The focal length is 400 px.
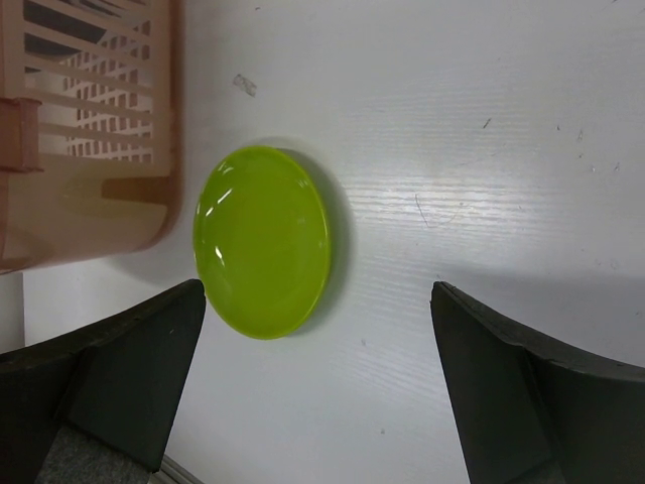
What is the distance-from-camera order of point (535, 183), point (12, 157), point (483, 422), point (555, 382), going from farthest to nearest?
point (12, 157) → point (535, 183) → point (483, 422) → point (555, 382)

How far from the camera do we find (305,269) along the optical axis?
0.289m

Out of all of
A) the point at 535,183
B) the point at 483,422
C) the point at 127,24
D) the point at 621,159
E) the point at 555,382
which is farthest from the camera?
the point at 127,24

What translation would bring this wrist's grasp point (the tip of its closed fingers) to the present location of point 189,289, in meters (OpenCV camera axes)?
(-0.042, -0.002, -0.014)

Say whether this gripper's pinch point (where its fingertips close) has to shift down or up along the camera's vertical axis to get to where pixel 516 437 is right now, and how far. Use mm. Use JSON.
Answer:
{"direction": "down", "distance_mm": 22}

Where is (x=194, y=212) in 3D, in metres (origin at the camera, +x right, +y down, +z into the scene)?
(-0.132, -0.026, 0.378)

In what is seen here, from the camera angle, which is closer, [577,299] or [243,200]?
[577,299]

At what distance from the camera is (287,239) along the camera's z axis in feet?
0.985

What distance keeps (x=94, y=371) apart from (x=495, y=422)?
0.089 metres

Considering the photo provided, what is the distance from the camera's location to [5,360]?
75 millimetres

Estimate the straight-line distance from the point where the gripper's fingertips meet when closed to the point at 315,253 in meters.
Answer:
0.133

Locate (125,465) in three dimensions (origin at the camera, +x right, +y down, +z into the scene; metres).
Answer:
(-0.049, 0.054, 0.094)

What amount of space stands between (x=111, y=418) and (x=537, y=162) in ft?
0.695

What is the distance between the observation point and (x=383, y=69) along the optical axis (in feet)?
0.836

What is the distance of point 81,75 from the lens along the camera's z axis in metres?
0.290

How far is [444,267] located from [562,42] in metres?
0.132

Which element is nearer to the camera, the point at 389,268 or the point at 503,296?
the point at 503,296

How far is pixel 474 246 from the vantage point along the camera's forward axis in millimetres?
226

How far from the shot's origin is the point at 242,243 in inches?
12.97

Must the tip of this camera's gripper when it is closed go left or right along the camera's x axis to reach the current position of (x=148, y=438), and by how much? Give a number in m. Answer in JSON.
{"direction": "left", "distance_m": 0.043}

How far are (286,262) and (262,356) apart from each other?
90 mm

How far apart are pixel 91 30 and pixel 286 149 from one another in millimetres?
172

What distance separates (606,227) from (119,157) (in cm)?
34.1

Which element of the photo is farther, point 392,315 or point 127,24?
point 127,24

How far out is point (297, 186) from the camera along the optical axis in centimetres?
28.8

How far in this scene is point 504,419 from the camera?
0.283ft

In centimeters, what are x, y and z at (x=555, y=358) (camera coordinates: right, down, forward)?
(4.4, 2.3, 7.6)
